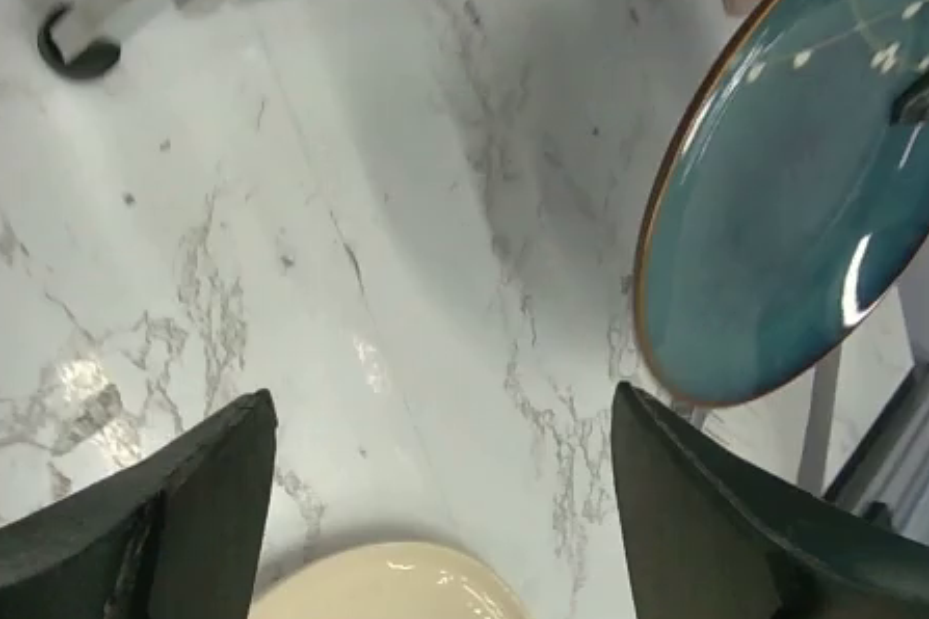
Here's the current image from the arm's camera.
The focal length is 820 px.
Prompt: What is the current distance between the fingertips and the teal plate at (794, 202) in centimetres?
Response: 24.2 cm.

